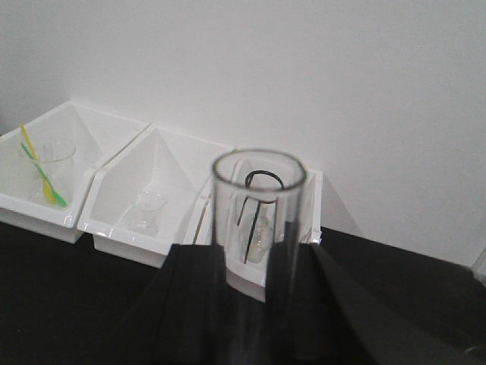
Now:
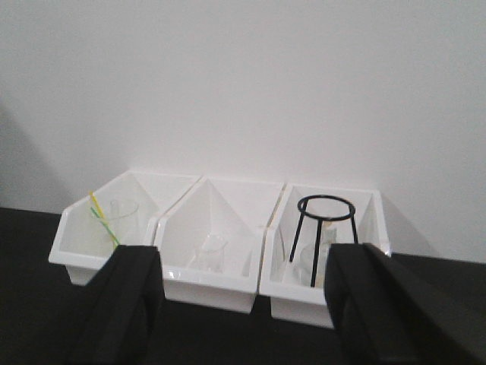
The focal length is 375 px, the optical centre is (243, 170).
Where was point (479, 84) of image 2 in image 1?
[439, 90]
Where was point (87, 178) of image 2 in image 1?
[21, 100]
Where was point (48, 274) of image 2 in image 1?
out of view
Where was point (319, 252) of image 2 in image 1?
[255, 225]
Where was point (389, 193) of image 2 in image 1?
[331, 174]
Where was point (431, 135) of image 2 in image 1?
[383, 129]
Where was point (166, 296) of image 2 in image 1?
[96, 247]
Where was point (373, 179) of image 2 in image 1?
[320, 159]
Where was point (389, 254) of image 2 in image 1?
[317, 243]
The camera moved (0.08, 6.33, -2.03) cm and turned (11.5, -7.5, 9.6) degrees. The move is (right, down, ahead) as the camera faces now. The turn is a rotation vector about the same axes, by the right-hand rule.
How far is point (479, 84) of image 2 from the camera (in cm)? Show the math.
Same point in image 1: (439, 90)
Lens distortion: small
Corrected for the turn = (439, 90) rotated by (-11.5, 7.5, -9.6) degrees = (488, 126)
Parallax in y = 126 − 84 = 42 px
Pixels from centre = 126 − 170 = -44 px
Depth = (focal length × move down − pixels from centre × move ahead) / parallax = (375 × 6.33 − (-44) × (-2.03)) / 42 = (2373.75 − 89.32) / 42 = 2284.43 / 42 = 54.4 cm
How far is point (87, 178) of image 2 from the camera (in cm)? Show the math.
Same point in image 1: (21, 100)
Lens distortion: small
Corrected for the turn = (21, 100) rotated by (-11.5, 7.5, -9.6) degrees = (82, 209)
Parallax in y = 209 − 178 = 31 px
Pixels from centre = 209 − 170 = 39 px
Depth = (focal length × move down − pixels from centre × move ahead) / parallax = (375 × 6.33 − 39 × (-2.03)) / 31 = (2373.75 − (-79.17)) / 31 = 2452.92 / 31 = 79.1 cm
